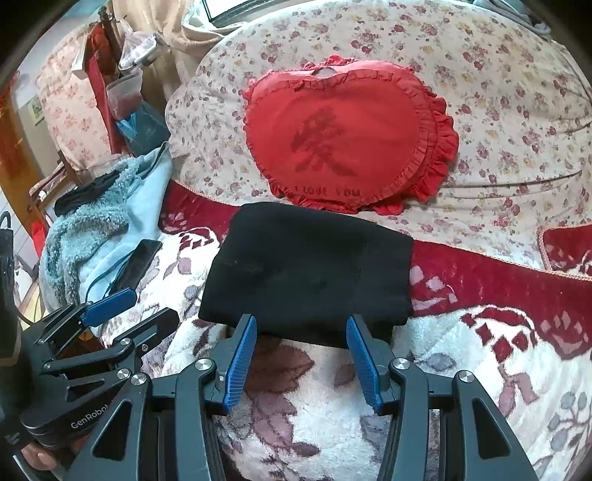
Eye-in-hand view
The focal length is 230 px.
Which is closest to the camera between the surface at x=353, y=303 and the surface at x=425, y=236?
Answer:
The surface at x=353, y=303
camera to the surface at x=289, y=131 distance pls
(in centimeters) No need to be exact.
Answer:
Approximately 37cm
Which has the lower depth value, the surface at x=278, y=94 or the surface at x=142, y=323?
Answer:
The surface at x=142, y=323
Who's farther from the camera here, the surface at x=360, y=127 or the surface at x=341, y=297?
Answer:
The surface at x=360, y=127
Straight-line distance, the surface at x=278, y=94 to the surface at x=142, y=323, in centimeters? No need to be exact.
Answer:
Approximately 42cm
How far do you reckon the surface at x=353, y=303 is from the surface at x=425, y=236, in centimeters? No need to be exact.
Answer:
Approximately 23cm
Using depth, how far is the surface at x=341, y=297 from the surface at x=360, y=127, in centimeters? No need to be exact.
Answer:
Approximately 28cm
